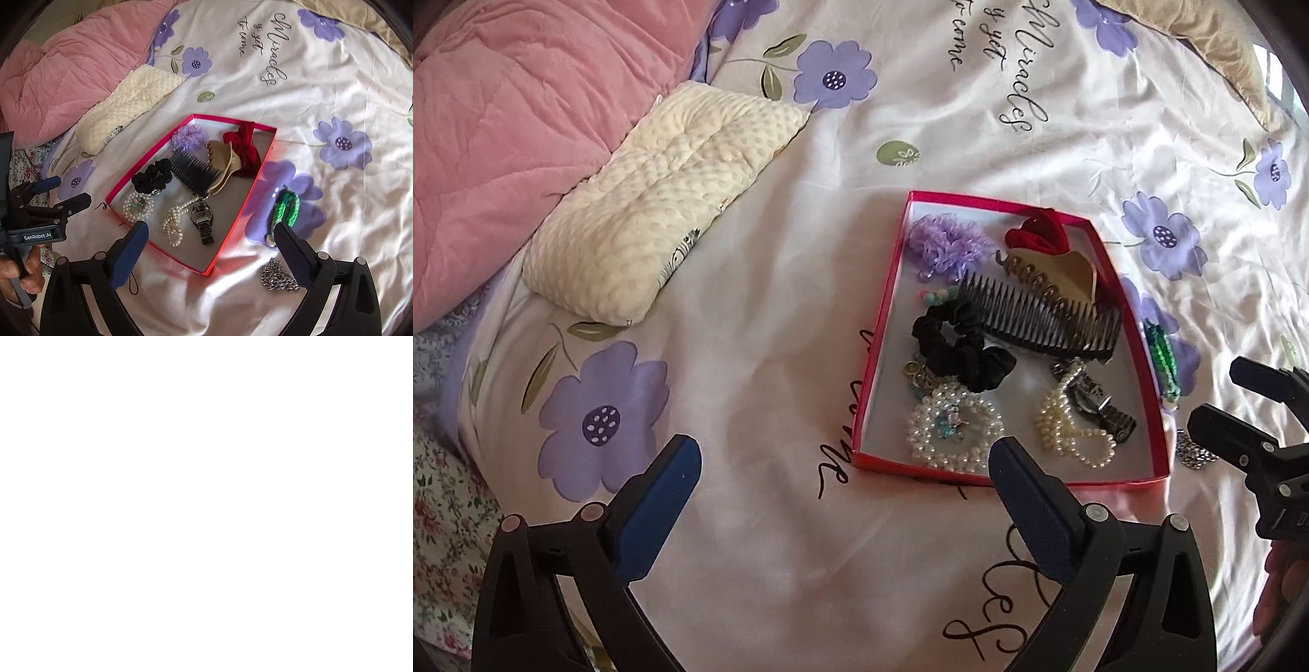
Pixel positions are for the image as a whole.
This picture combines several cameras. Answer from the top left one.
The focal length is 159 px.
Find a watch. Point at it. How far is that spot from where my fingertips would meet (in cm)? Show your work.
Where the fingertips would meet: pixel (211, 220), depth: about 12.9 cm
Watch: pixel (204, 219), depth: about 20.2 cm
Ahead = object depth - fingertip depth = 20.2 - 12.9 = 7.3 cm
Right of the fingertips: about -0.9 cm
Down from the fingertips: about 2.0 cm
Straight-line distance = sqrt(ahead^2 + right^2 + down^2) = sqrt(7.3^2 + (-0.9)^2 + 2.0^2) = 7.6 cm
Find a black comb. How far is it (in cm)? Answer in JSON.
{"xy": [194, 173], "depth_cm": 24.9}
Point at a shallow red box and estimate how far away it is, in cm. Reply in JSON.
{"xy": [232, 122], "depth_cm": 33.8}
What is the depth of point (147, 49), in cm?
50.3
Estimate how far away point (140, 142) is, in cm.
36.7
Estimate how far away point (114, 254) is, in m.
0.065
